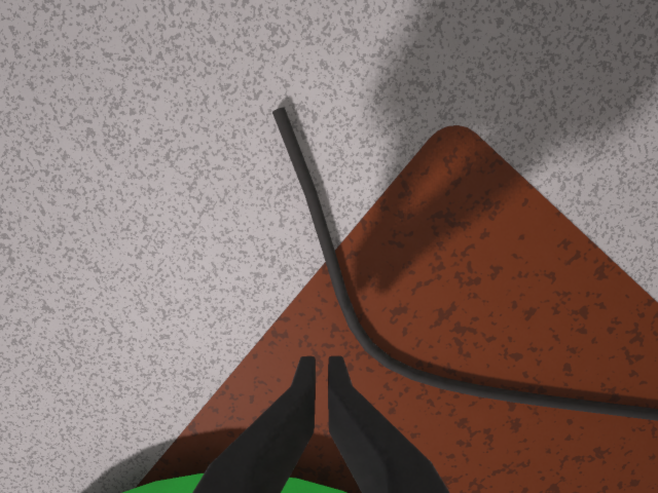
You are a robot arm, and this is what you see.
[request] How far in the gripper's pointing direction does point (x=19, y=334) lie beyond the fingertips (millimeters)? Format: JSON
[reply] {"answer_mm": 37}
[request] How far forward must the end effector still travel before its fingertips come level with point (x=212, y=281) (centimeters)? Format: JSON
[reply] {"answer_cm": 3.5}
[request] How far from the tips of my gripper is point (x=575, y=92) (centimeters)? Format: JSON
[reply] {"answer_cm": 15.5}
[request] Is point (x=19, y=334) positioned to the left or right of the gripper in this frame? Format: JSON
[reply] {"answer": "left"}
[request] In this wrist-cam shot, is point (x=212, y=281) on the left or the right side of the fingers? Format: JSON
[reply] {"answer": "left"}
